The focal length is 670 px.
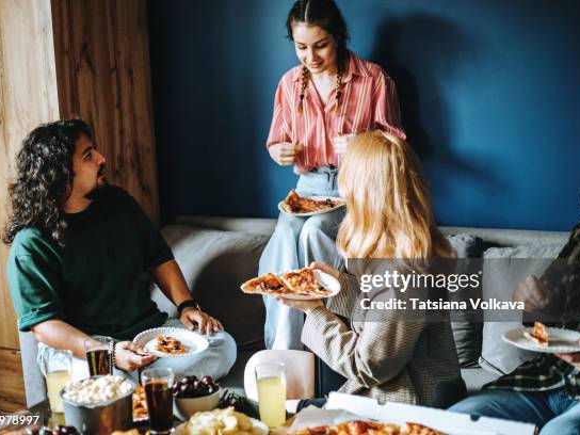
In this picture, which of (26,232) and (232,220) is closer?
(26,232)

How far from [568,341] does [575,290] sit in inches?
7.5

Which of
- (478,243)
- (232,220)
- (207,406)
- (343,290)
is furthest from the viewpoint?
(232,220)

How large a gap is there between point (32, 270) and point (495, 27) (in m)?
1.98

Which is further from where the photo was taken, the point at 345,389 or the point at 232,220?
the point at 232,220

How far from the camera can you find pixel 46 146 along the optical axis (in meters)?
2.29

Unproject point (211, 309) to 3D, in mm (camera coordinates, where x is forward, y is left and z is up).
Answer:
(2783, 327, -385)

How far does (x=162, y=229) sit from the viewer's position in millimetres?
3218

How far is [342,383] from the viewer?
6.83ft

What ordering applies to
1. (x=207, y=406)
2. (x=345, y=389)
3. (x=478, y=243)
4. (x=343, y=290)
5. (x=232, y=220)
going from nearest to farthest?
(x=207, y=406)
(x=345, y=389)
(x=343, y=290)
(x=478, y=243)
(x=232, y=220)

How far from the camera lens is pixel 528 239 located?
8.47 ft

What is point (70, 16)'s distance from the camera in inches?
109

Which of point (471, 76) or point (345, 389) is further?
point (471, 76)

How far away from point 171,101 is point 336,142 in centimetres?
111

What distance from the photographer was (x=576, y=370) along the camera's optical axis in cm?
174

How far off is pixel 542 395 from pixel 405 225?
59 cm

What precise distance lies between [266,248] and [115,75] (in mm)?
1106

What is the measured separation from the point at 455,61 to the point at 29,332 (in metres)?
1.98

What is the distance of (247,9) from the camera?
313cm

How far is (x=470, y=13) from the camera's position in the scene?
2.71 meters

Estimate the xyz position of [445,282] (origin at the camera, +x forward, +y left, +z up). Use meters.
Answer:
(1.80, -0.42, -0.17)

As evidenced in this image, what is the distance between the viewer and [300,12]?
8.66 feet

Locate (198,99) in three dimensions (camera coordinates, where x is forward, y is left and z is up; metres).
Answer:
(3.31, 0.45, 0.59)
